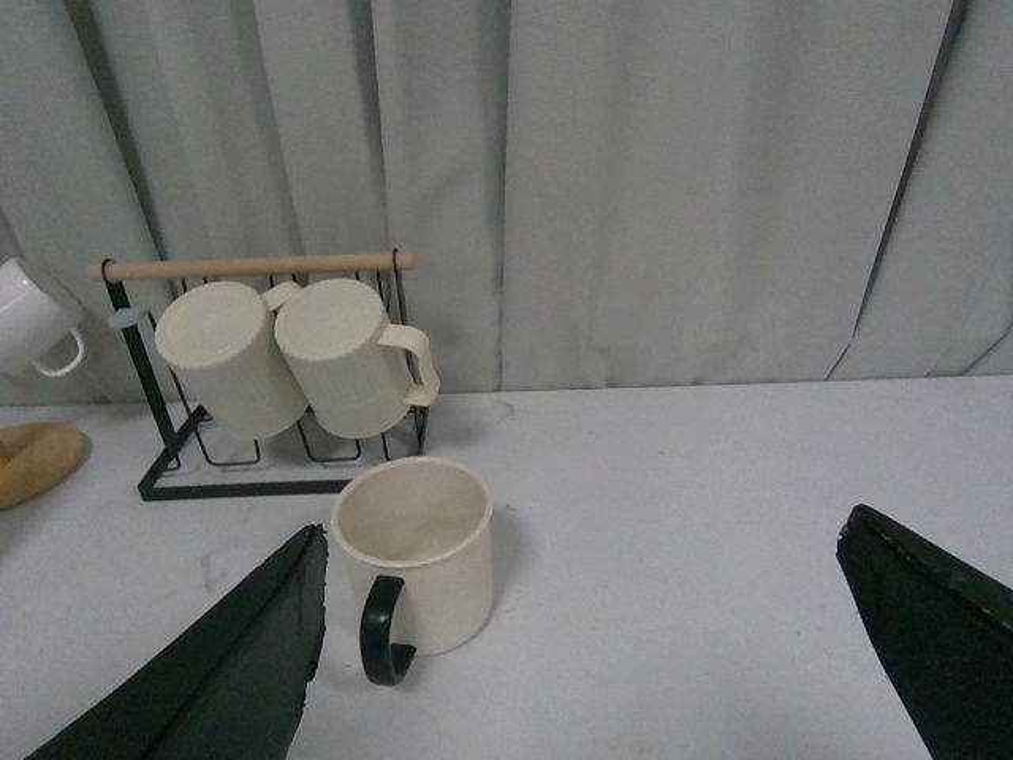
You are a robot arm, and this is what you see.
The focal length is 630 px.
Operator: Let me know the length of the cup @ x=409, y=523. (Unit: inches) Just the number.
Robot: 4.7
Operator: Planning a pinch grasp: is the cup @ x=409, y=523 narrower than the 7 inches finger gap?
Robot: Yes
